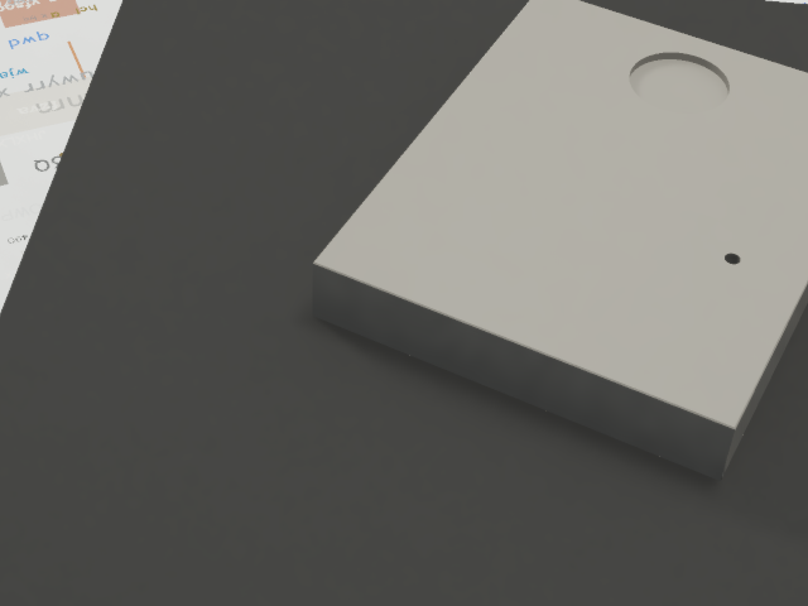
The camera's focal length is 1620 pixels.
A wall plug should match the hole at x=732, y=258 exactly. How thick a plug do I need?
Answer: About 6 millimetres.
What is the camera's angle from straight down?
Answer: About 45°.
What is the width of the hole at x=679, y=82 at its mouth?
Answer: About 43 millimetres.
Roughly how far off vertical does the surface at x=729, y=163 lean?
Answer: About 90°.
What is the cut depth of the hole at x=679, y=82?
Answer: About 4 millimetres.
